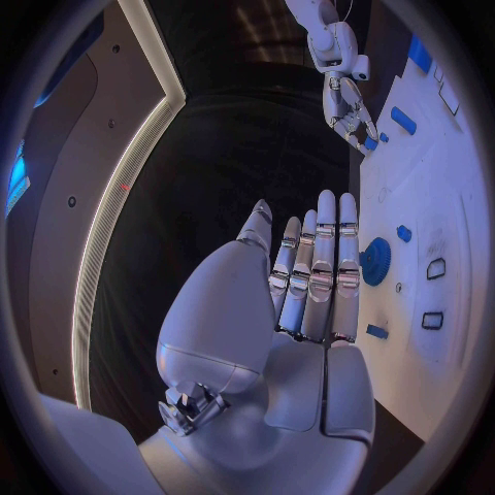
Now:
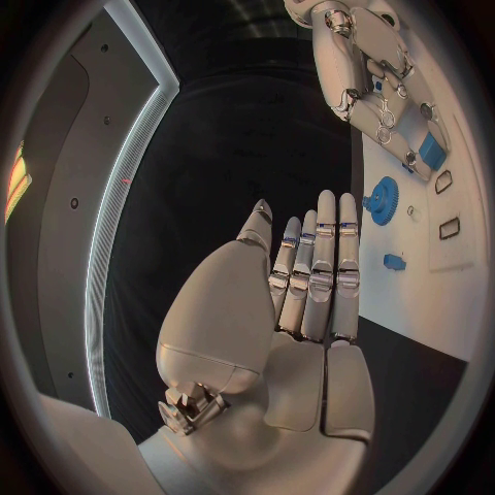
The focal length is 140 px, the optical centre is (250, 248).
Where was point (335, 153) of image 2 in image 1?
[333, 184]
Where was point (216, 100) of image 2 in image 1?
[219, 118]
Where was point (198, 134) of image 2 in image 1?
[199, 150]
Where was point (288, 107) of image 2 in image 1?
[289, 134]
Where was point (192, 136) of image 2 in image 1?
[193, 152]
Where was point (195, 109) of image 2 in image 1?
[199, 124]
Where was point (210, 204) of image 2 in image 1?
[206, 225]
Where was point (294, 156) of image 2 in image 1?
[292, 185]
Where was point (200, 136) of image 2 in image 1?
[201, 153]
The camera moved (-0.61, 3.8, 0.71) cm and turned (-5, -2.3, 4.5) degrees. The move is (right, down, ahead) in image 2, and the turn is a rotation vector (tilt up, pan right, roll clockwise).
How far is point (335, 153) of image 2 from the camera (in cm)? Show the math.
In image 1: (333, 184)
Lens distortion: too large to triangulate
Estimated depth ≈ 56.8 cm
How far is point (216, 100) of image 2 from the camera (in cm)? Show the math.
In image 1: (219, 118)
Lens distortion: too large to triangulate
Estimated depth ≈ 79.8 cm
